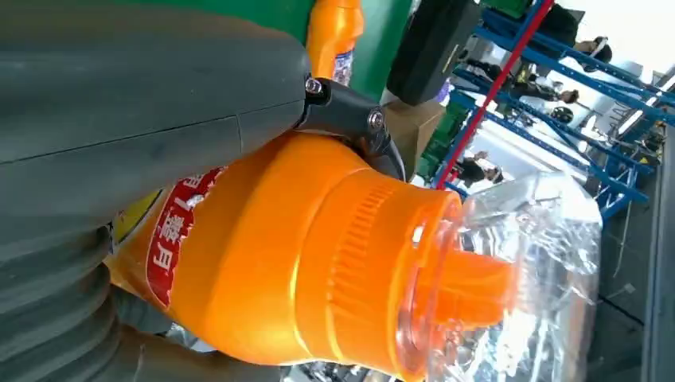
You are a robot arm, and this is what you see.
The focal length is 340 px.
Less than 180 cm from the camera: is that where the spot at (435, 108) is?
yes
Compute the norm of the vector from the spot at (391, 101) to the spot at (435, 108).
12.9 cm
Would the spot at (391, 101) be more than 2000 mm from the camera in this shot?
no
